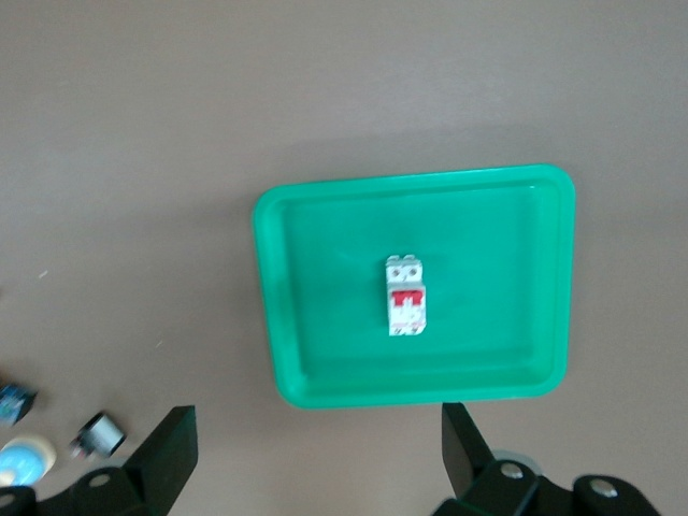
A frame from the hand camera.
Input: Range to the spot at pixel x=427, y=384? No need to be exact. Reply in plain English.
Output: Looks like 19 in.
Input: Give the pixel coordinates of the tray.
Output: x=280, y=323
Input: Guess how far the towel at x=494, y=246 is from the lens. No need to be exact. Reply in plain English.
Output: The camera can't see the towel from here.
